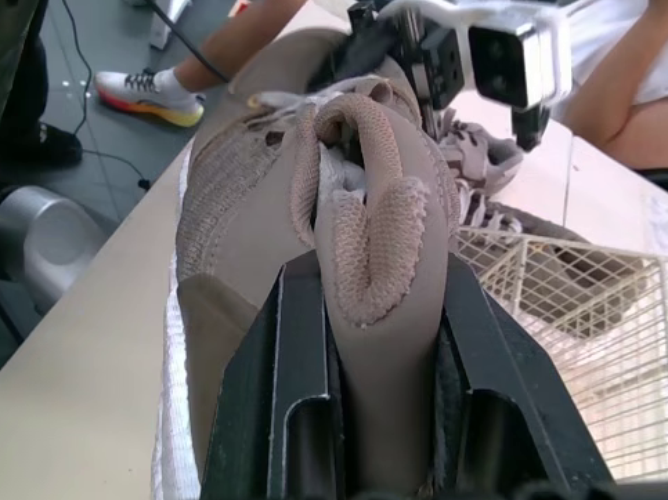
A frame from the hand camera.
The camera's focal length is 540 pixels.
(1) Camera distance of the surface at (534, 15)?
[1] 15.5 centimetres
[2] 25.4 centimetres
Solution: [2] 25.4 centimetres
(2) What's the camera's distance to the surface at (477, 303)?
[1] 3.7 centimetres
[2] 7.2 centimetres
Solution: [2] 7.2 centimetres
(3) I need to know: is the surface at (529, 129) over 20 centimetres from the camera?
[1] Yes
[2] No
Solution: [1] Yes
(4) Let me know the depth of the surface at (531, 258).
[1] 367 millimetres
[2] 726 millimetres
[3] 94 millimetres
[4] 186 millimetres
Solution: [1] 367 millimetres
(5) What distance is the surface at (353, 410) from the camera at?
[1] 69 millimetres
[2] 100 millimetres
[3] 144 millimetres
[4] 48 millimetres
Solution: [1] 69 millimetres
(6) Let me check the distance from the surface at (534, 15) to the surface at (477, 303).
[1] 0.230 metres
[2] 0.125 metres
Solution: [1] 0.230 metres
